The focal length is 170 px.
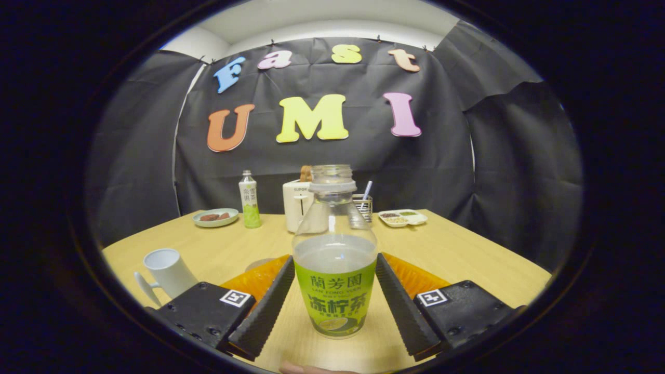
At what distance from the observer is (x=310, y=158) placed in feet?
2.418

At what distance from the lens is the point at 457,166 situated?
2.303 ft

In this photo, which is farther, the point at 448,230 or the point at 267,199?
the point at 267,199

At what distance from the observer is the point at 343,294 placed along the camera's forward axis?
0.092 metres

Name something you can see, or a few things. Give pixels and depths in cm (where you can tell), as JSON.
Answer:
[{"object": "straw", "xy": [367, 190], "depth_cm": 58.4}, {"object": "divided dish", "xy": [403, 216], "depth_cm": 53.3}, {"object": "white toaster", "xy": [296, 205], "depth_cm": 43.9}, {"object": "white cup", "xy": [168, 271]}, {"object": "small grey round coaster", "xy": [258, 263]}, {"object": "wooden table", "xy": [457, 249], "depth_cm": 27.5}]

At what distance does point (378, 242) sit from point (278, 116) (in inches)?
30.66

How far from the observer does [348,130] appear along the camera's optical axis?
73.6 centimetres

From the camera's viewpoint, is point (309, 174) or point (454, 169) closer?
point (309, 174)

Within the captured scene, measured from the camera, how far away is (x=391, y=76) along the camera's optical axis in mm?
713

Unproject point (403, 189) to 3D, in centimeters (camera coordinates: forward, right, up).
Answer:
(74.7, 31.1, 0.4)

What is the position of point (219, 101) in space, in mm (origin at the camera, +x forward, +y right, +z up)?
(697, -741, 643)

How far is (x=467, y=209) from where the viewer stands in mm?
716

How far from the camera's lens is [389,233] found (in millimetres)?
441

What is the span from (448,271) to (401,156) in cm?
64.0

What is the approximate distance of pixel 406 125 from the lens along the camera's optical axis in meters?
0.719

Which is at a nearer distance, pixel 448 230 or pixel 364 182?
pixel 448 230

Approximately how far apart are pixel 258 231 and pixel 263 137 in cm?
52.6

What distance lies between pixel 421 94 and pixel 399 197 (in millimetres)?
686
